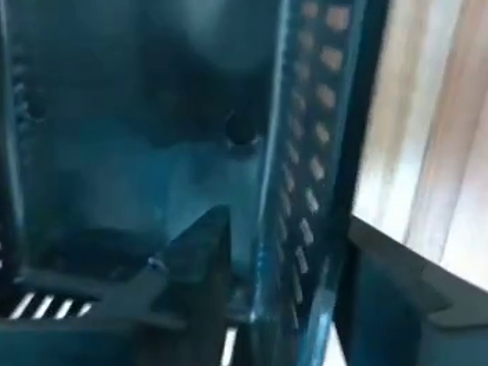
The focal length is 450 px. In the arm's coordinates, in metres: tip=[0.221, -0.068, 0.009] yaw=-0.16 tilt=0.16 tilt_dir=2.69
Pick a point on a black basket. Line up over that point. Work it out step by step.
Black basket: at (125, 104)
Going straight down, the gripper lands at: (280, 227)
Gap right in the image ≈ -0.047 m
Gap up in the image ≈ 0.025 m
Image right, in the arm's axes = (cos(yaw), sin(yaw)) = (cos(-0.16), sin(-0.16)) = (0.987, -0.159)
Image up, in the arm's axes = (-sin(yaw), cos(yaw)) = (0.159, 0.987)
Move = gap right × image right + gap up × image up = -0.047 × (0.987, -0.159) + 0.025 × (0.159, 0.987) = (-0.042, 0.032) m
Target = tip + move = (0.221, -0.068) + (-0.042, 0.032) = (0.179, -0.036) m
Distance to move = √((-0.042)² + 0.032²) = 0.053 m
Lined up already (within 0.02 m)? 0.053 ≥ 0.02, so no
